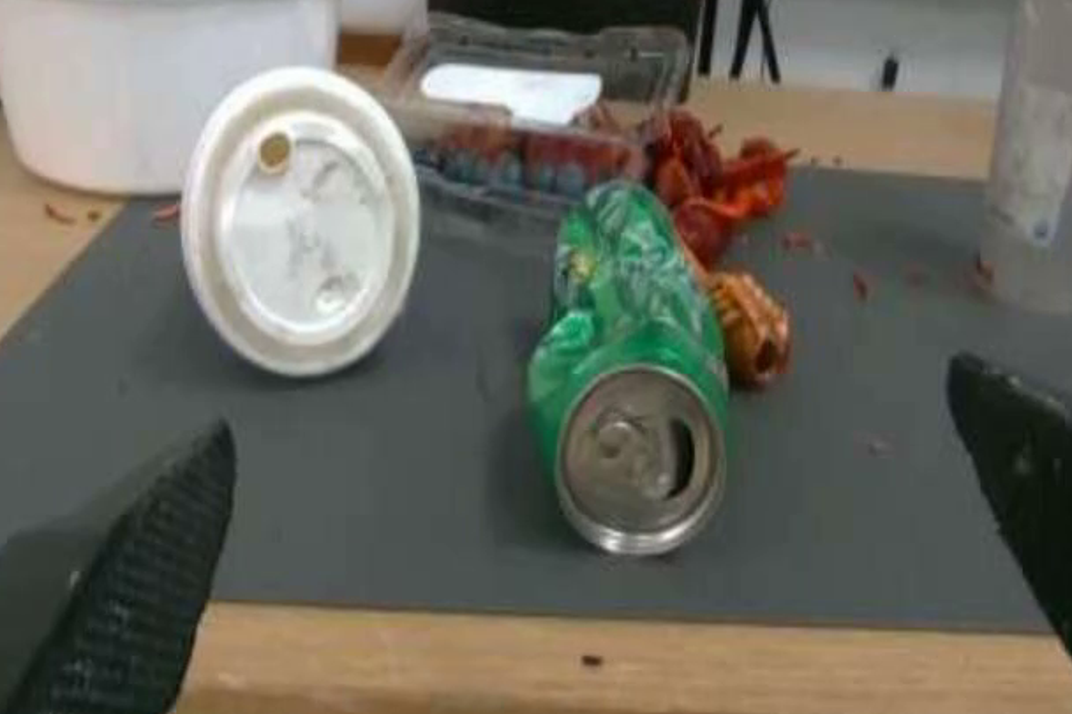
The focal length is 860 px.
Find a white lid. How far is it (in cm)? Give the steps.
Position in the image: (298, 219)
Endpoints: (180, 222), (420, 222)
Size in the image = 420 - 180 = 240 px
True size: about 9.1 cm
Depth = focal length * true size / size in the image = 860 * 9.1 / 240 = 32.6 cm
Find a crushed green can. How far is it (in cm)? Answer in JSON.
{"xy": [630, 395], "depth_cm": 26.2}
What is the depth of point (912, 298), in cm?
45.7
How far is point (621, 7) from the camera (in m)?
0.714
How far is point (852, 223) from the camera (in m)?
0.538
